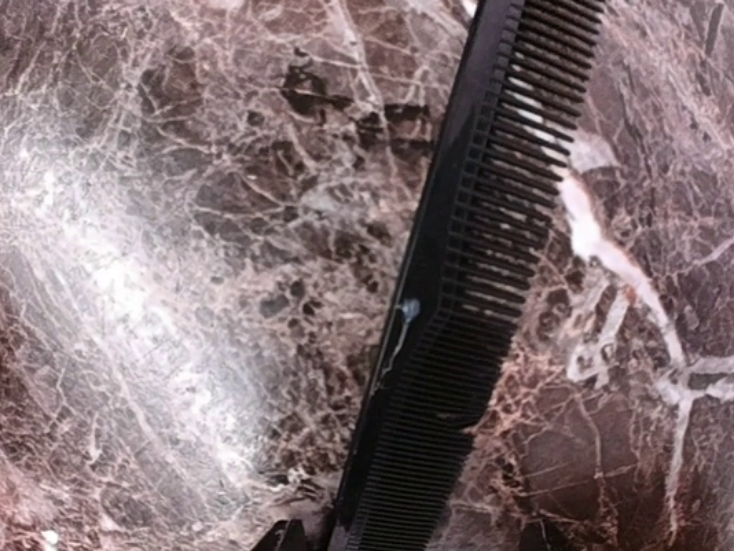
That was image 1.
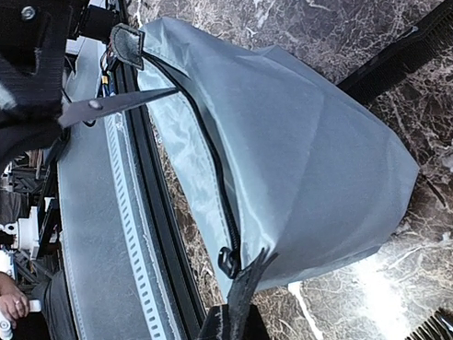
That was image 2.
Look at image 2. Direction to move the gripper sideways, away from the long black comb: left.
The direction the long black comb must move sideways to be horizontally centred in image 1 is left.
